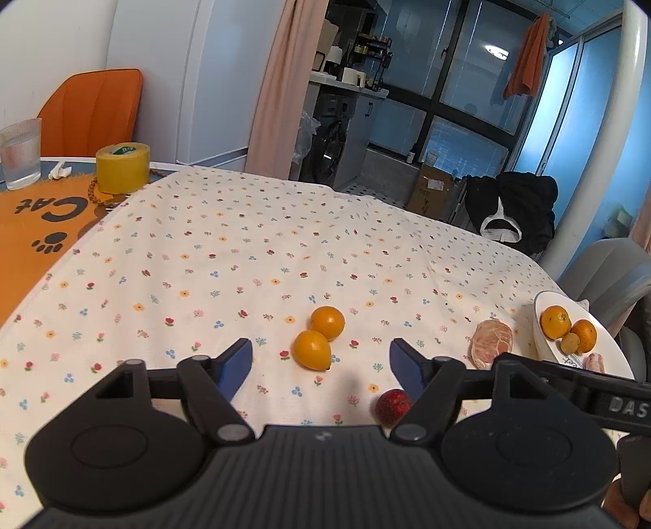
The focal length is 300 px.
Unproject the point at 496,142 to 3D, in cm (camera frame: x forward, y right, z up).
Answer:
(218.2, 153.7, 114.9)

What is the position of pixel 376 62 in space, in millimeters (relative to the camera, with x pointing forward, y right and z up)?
(2206, 475, 1881)

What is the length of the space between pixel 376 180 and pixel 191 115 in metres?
2.224

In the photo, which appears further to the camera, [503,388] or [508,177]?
[508,177]

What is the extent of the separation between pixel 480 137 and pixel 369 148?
1.051 metres

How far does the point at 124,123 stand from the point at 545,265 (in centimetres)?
167.7

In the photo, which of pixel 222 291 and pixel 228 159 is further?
pixel 228 159

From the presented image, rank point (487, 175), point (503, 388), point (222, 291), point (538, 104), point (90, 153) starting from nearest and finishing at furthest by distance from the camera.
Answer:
point (503, 388) < point (222, 291) < point (90, 153) < point (538, 104) < point (487, 175)

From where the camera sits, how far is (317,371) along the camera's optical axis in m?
0.199

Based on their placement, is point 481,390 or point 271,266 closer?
point 481,390

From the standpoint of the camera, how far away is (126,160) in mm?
307

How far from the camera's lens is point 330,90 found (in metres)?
1.450

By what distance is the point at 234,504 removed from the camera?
0.038 m

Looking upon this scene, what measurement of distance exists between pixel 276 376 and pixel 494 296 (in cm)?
28.5

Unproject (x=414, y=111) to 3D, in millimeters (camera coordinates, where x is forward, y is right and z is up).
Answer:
(2387, 833, 1460)

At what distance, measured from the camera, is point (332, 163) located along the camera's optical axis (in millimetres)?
1921

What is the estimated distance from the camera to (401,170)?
2578 millimetres

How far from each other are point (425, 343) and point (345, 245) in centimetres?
14.6

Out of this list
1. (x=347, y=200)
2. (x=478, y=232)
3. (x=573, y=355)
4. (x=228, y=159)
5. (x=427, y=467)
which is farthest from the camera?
(x=478, y=232)

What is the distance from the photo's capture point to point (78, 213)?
0.270 m

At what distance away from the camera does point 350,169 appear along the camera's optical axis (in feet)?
8.055

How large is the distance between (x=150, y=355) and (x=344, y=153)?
219.1 centimetres

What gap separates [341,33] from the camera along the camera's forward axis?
6.777ft
